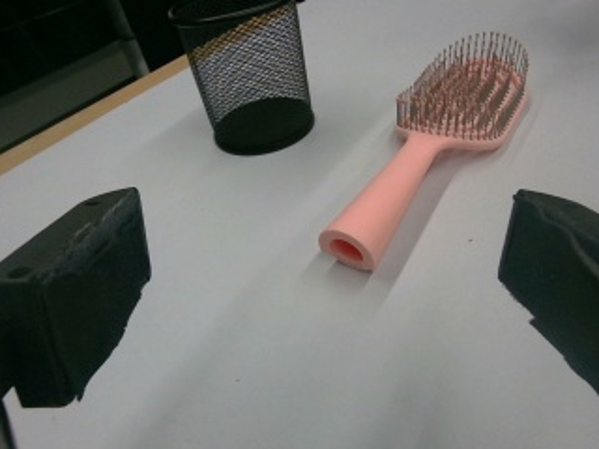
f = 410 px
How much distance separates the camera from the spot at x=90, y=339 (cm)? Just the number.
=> 7.3
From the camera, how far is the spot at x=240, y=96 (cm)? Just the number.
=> 28.4
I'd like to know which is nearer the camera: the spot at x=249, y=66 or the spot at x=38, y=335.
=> spot at x=38, y=335
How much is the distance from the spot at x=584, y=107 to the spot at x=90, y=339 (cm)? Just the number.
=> 33.4
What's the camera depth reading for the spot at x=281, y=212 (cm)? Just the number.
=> 25.2
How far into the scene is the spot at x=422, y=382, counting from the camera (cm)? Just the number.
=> 16.0
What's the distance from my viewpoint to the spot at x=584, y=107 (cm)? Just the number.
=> 28.4
